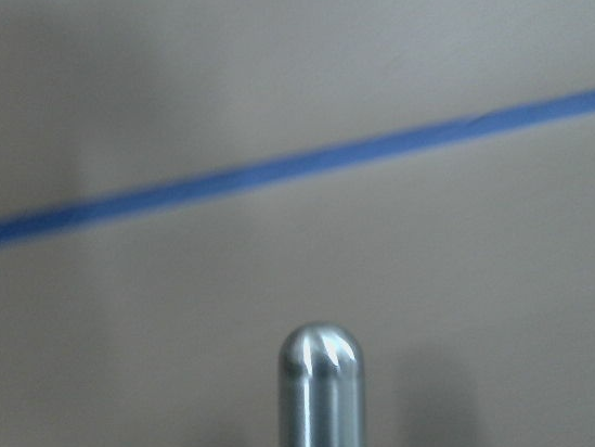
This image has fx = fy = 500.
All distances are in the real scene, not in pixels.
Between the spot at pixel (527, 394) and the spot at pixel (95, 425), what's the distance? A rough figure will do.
Around 8 in.

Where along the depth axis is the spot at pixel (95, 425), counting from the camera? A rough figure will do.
Around 9 in.

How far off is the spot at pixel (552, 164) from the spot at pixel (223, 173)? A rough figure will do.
Around 7 in.

